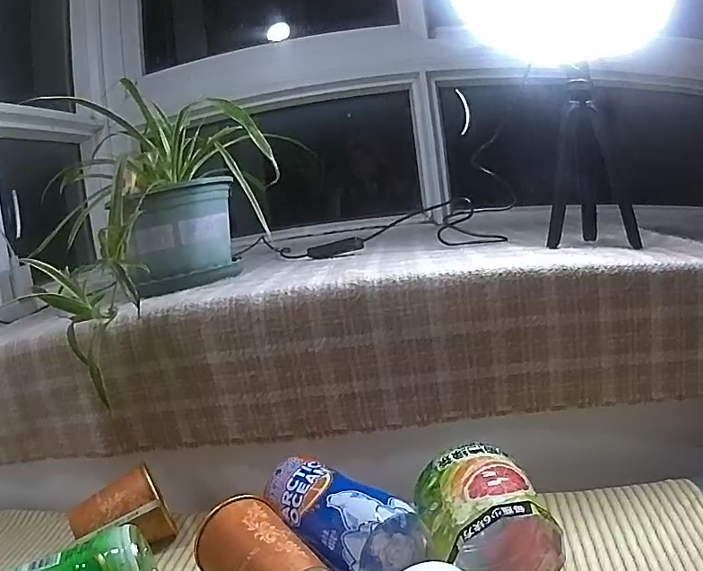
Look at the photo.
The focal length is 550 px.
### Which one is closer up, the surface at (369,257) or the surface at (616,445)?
the surface at (616,445)

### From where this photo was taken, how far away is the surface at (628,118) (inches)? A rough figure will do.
46 inches

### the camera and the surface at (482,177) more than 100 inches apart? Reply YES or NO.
NO

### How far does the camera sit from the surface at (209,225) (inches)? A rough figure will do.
24 inches

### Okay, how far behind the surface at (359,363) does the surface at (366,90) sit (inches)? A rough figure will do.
29 inches

